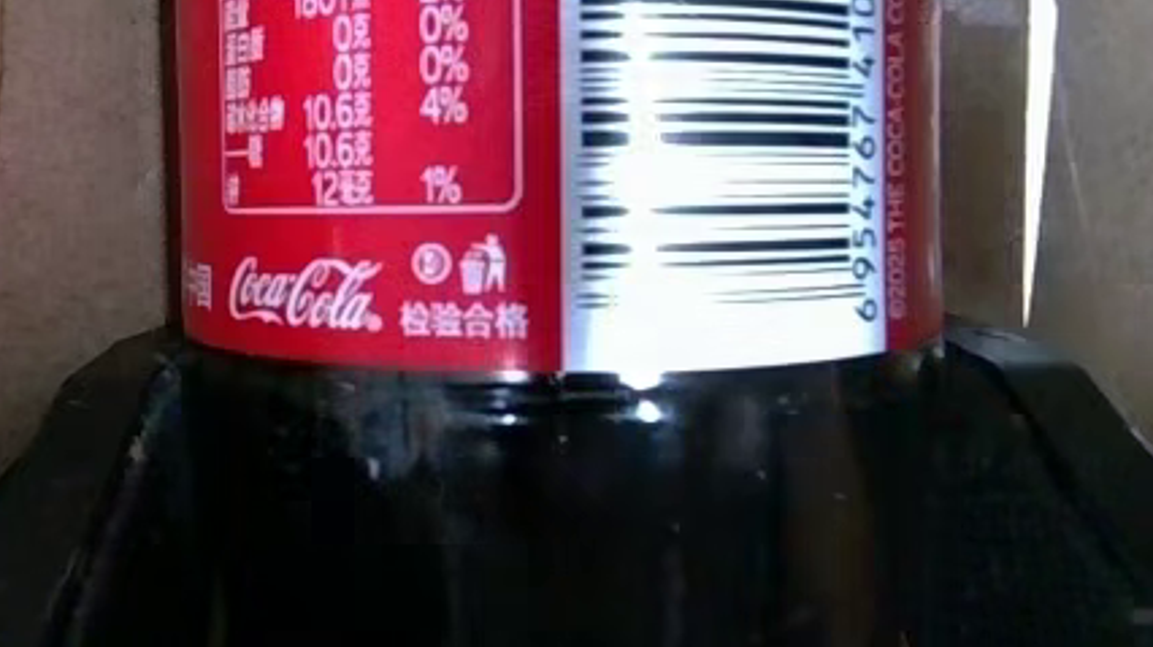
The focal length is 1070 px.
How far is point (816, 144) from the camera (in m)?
0.066
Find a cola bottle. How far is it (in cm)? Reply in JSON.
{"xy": [550, 93], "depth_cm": 6.3}
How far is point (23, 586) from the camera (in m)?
0.061
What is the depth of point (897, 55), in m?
0.070
